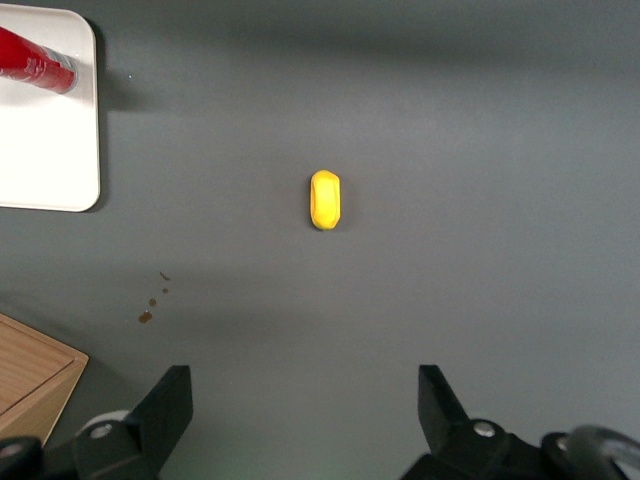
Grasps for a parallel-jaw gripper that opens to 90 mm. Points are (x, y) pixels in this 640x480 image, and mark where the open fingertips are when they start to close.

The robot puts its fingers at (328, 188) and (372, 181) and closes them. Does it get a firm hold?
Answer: No

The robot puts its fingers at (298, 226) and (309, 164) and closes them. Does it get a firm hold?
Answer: No

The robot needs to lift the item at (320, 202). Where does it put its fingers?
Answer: [[303, 199], [345, 199]]

